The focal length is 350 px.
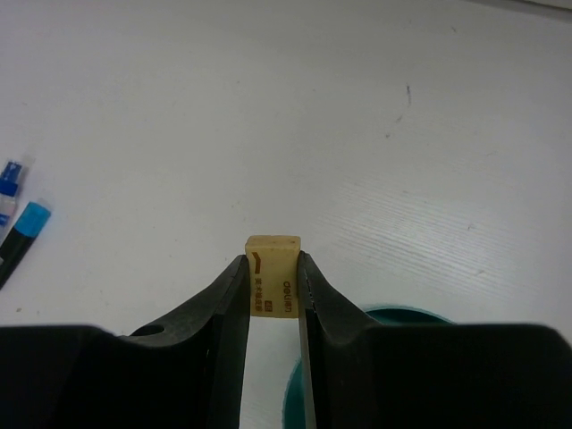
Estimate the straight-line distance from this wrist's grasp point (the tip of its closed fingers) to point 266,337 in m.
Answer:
0.21

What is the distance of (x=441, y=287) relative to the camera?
315 mm

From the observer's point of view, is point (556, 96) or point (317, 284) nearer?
point (317, 284)

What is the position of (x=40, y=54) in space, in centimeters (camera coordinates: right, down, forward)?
(-31.9, -20.9, 45.1)

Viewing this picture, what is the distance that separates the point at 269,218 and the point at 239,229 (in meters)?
0.03

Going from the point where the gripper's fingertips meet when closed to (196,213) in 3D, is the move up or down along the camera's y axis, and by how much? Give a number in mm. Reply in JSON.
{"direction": "up", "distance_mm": 23}

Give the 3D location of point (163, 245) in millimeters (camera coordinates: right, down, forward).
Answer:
(-131, 30, 370)

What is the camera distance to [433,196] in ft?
1.09

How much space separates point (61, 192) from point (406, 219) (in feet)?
1.25

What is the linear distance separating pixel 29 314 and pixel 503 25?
58.3 centimetres

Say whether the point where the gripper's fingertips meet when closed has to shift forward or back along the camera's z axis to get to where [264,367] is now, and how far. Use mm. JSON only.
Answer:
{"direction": "forward", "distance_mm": 179}

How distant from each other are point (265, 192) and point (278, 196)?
0.045 ft

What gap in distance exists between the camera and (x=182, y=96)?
1.318ft

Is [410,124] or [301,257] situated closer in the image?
[301,257]

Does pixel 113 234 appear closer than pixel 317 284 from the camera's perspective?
No

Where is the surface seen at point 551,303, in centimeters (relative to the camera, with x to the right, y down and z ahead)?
(22.5, 7.4, 29.8)

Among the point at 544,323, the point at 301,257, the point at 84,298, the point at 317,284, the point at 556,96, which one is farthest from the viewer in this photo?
the point at 84,298

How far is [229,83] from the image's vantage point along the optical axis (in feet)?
1.29

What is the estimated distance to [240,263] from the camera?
0.13 meters

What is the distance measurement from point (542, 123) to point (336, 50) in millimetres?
214

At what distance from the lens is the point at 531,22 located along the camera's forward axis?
0.35 meters

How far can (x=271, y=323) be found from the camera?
0.34 m

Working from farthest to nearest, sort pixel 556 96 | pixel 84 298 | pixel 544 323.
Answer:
pixel 84 298 > pixel 556 96 > pixel 544 323

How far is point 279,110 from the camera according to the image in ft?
1.24

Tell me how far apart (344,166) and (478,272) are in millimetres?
156

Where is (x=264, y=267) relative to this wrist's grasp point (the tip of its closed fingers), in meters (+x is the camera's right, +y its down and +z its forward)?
(-0.004, 0.001, -0.010)

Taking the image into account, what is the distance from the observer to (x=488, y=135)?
0.34 meters
